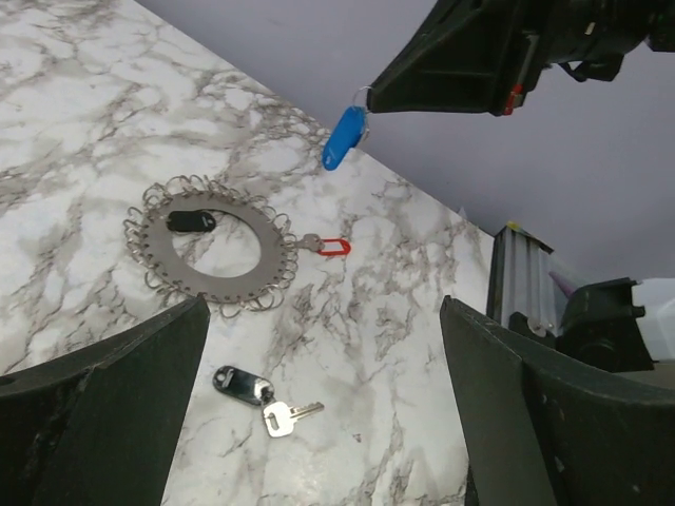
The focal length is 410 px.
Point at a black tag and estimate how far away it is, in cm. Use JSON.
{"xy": [181, 220], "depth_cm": 39.2}
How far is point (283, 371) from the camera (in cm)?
34.9
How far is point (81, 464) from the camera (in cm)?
7.8
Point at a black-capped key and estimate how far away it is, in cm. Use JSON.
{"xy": [233, 382], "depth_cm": 32.0}
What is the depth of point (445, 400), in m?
0.407
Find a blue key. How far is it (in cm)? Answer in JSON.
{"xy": [350, 129], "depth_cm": 26.2}
